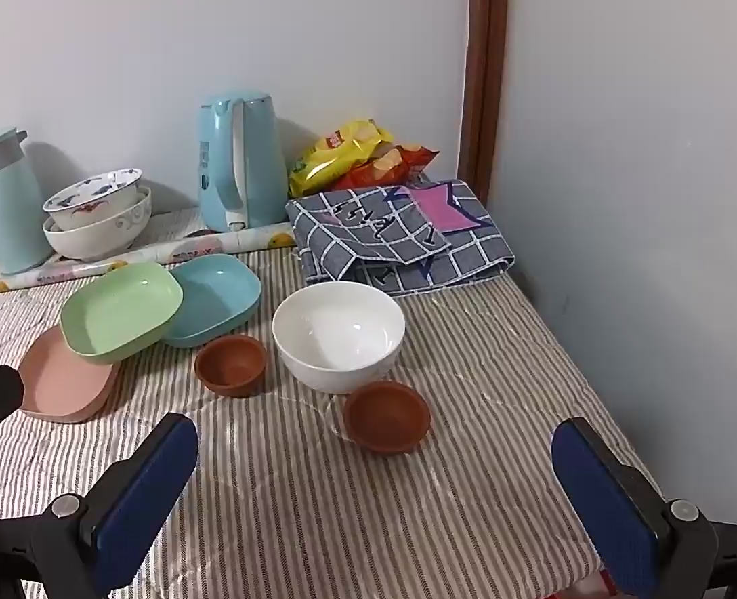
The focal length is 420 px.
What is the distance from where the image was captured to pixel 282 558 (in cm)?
26.3

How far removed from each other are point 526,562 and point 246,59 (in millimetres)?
761

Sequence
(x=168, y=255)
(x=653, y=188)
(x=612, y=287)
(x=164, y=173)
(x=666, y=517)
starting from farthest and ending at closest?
(x=164, y=173) > (x=168, y=255) > (x=612, y=287) > (x=653, y=188) > (x=666, y=517)

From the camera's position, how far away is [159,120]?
60.8 centimetres

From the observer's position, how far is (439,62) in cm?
67.2

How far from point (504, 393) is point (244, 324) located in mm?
293

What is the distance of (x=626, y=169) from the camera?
0.428 meters

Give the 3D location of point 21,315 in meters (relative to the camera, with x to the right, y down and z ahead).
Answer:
(-0.516, 0.024, 0.461)

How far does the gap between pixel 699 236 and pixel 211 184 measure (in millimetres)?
634

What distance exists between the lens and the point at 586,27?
41.7 centimetres

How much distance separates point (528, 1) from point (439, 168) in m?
0.381

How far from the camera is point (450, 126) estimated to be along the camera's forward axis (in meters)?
0.754

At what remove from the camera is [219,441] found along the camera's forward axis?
1.115ft

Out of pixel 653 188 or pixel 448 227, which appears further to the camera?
pixel 448 227

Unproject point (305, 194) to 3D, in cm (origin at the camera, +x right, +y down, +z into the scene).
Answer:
(-10.1, -16.8, 65.3)

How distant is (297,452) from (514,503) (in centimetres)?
18.7

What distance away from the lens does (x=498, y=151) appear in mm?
727

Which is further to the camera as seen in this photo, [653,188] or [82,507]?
[653,188]

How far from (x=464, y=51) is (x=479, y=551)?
0.773 metres

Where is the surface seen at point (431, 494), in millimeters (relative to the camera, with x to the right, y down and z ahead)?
(50, 158, 309)

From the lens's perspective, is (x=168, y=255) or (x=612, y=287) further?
(x=168, y=255)

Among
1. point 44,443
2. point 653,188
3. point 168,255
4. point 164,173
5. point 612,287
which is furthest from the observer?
point 164,173

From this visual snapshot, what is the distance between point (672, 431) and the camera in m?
0.395
